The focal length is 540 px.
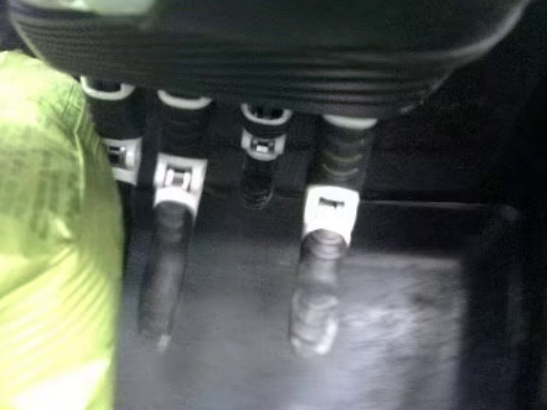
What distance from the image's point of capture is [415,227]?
1.052 feet

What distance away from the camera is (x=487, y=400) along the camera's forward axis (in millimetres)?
280

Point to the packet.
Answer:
(9, 302)

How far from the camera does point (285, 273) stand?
342 millimetres

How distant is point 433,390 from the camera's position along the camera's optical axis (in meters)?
0.301

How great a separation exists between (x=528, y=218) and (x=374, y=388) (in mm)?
133

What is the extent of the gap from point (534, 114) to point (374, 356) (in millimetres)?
177

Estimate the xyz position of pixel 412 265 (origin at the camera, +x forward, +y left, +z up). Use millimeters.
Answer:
(325, -86, -37)

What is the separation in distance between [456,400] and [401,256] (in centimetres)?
9.4

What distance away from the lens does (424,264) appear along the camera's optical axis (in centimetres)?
32.4

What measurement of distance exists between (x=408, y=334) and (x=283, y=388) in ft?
0.273

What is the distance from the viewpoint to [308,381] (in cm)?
32.0

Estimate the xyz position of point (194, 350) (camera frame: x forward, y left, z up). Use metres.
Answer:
(0.339, 0.051, -0.095)

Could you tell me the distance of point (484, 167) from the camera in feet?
0.852

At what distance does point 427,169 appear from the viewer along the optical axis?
0.900 ft
